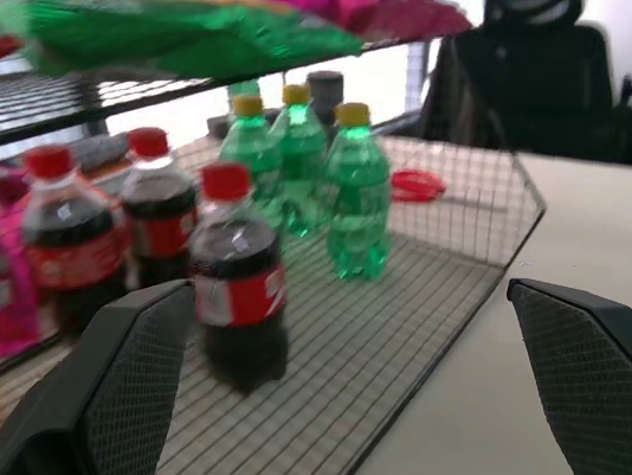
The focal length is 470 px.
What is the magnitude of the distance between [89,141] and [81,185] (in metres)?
0.384

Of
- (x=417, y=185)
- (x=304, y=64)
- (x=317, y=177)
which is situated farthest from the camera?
(x=417, y=185)

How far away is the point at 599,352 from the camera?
0.073 meters

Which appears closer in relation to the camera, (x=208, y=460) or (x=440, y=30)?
(x=208, y=460)

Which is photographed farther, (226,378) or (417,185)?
(417,185)

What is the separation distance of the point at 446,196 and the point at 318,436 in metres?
0.403

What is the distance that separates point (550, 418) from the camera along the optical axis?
0.088 m

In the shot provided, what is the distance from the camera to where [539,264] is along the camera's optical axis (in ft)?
1.484

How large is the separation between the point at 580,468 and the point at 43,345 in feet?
1.262

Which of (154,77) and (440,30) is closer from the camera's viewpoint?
(154,77)

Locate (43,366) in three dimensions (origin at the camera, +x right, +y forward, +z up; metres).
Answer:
(-0.206, 0.343, -0.098)

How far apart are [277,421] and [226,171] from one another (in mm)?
160

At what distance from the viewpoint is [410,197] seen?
595 millimetres

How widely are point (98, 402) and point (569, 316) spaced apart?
0.251ft

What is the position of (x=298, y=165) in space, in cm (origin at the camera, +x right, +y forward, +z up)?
(-1.8, 46.9, 7.2)

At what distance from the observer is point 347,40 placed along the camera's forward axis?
0.769ft

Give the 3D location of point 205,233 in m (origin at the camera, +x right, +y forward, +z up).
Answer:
(-0.065, 0.274, 0.002)

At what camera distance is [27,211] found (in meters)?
0.300

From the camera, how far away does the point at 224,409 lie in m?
0.304

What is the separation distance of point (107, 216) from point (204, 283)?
0.320 feet

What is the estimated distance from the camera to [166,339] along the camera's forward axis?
84 mm

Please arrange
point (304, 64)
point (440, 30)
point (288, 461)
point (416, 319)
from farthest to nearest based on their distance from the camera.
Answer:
point (416, 319) → point (440, 30) → point (288, 461) → point (304, 64)

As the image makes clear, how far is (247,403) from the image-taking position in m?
0.308
